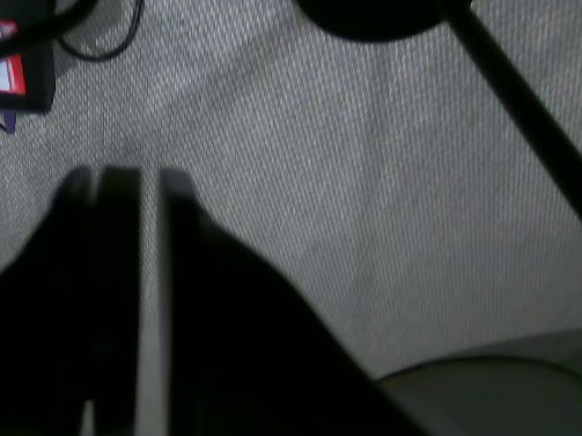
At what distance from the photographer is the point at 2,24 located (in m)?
0.56

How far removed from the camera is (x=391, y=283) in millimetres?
1038

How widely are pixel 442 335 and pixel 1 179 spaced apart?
0.77 meters

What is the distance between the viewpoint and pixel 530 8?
0.74 m

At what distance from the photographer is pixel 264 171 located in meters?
0.84

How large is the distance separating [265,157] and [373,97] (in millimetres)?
142

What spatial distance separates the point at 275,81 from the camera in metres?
0.75

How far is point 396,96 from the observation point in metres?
0.80

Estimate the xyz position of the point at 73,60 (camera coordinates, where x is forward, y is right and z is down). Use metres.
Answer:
(0.677, -0.239, -0.174)

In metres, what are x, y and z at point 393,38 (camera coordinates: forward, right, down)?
(0.714, 0.098, -0.183)

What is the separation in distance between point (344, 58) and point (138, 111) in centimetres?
23.7

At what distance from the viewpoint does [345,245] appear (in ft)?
3.15

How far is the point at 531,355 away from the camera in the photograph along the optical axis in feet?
4.08

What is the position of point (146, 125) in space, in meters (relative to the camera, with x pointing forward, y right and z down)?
(0.753, -0.174, -0.111)

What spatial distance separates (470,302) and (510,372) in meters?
0.27

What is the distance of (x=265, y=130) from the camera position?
0.79m

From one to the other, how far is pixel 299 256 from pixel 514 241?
0.31m

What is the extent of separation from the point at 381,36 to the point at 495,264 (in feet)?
1.55
